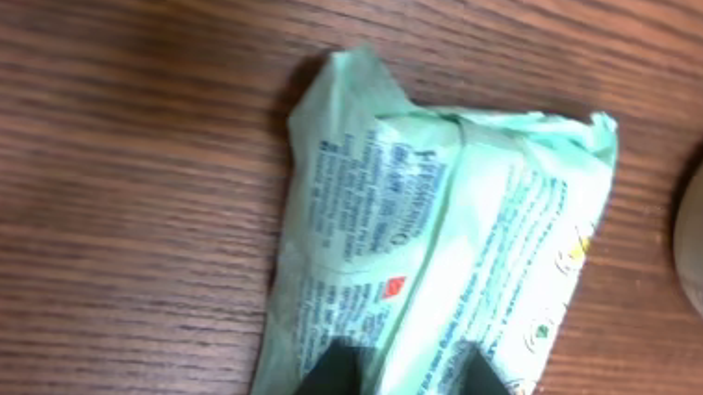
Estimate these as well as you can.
Relative to the jaws, the side-to-side position of the green packet at x=444, y=210 is 0.3 in to the right.
In the gripper's forward direction, the gap from the tips to the green packet at x=444, y=210 measures 0.4 in.
Relative to where the jaws point in the wrist view, the green packet at x=444, y=210 is 0.9 in up.
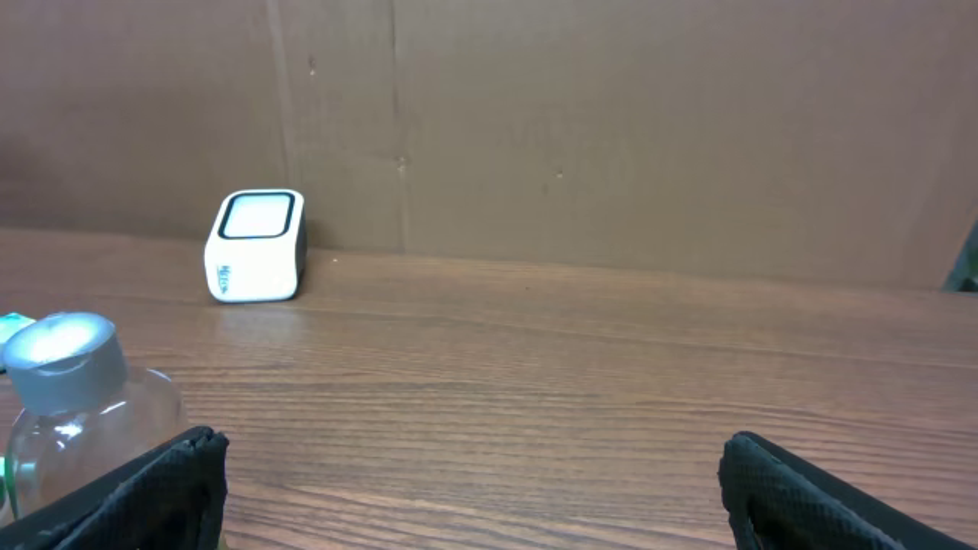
Relative to the jaws, the side-to-side position of the bottle at x=103, y=407 is 5.5 in to the left.
In the gripper's forward direction, the gap from the tips to the bottle at x=103, y=407 measures 2.7 in.
